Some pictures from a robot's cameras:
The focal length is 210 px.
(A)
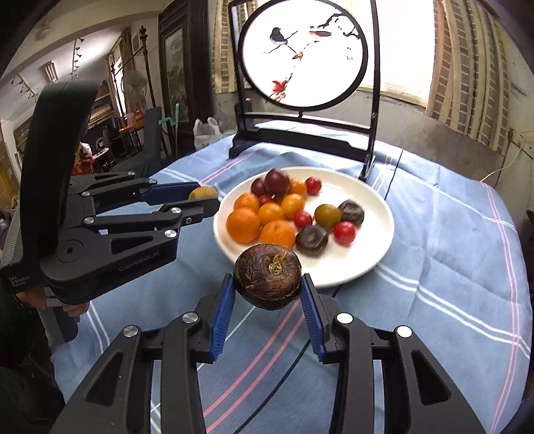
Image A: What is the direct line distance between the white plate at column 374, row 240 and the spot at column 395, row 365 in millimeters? 220 mm.
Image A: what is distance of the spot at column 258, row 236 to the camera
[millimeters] 281 mm.
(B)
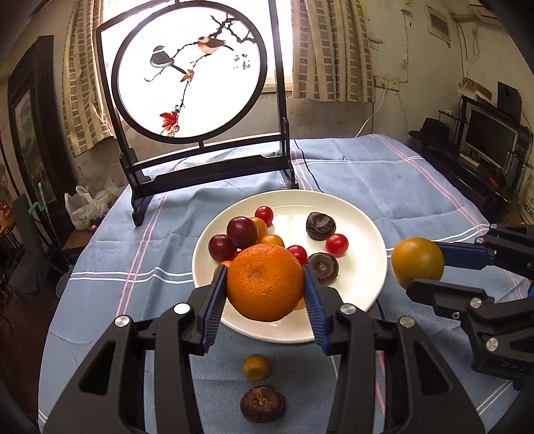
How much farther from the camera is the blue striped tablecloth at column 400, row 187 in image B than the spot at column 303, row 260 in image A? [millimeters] 140 mm.
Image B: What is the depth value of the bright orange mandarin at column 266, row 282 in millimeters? 98 mm.
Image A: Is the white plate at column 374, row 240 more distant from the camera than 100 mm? Yep.
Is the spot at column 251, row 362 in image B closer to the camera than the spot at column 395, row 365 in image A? Nope.
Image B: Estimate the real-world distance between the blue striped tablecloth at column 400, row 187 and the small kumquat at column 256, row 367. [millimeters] 448 mm.
